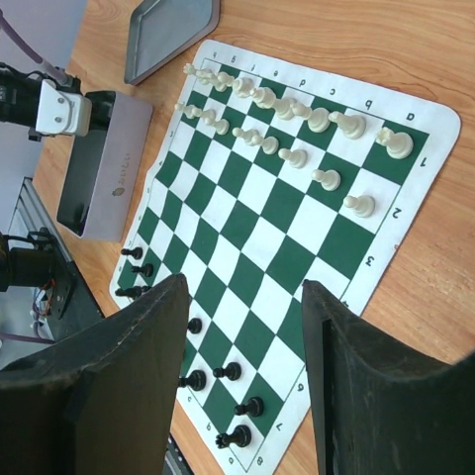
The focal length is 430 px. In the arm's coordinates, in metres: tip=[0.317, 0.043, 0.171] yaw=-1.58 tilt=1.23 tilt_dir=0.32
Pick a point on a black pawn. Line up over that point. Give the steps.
Black pawn: pixel (238, 437)
Going straight down, the gripper lands at: (424, 305)
Gap right in the image ≈ -0.162 m
Gap up in the image ≈ -0.100 m
Image right, in the arm's axes = (cos(yaw), sin(yaw)) = (cos(-1.58), sin(-1.58)) = (-0.009, -1.000)
Image up, in the arm's axes = (-sin(yaw), cos(yaw)) = (1.000, -0.009)
Move = gap right · image right + gap up · image up = -0.162 · (-0.009, -1.000) + (-0.100) · (1.000, -0.009) = (-0.099, 0.163) m
Target = tip + move = (0.317, 0.043) + (-0.099, 0.163) = (0.218, 0.206) m
Length of the move = √((-0.099)² + 0.163²) = 0.191 m
Lined up to begin with (within 0.02 m)? 0.191 ≥ 0.02, so no
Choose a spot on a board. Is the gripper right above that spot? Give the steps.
Board: pixel (241, 225)
Going straight down, the gripper lands at: (424, 305)
Gap right in the image ≈ -0.164 m
Gap up in the image ≈ 0.079 m
Image right, in the arm's axes = (cos(yaw), sin(yaw)) = (cos(-1.58), sin(-1.58)) = (-0.009, -1.000)
Image up, in the arm's axes = (-sin(yaw), cos(yaw)) = (1.000, -0.009)
Move = gap right · image right + gap up · image up = -0.164 · (-0.009, -1.000) + 0.079 · (1.000, -0.009) = (0.080, 0.163) m
Target = tip + move = (0.317, 0.043) + (0.080, 0.163) = (0.397, 0.206) m
Length of the move = √(0.080² + 0.163²) = 0.182 m
Lined up (within 0.02 m)? 0.182 ≥ 0.02, so no
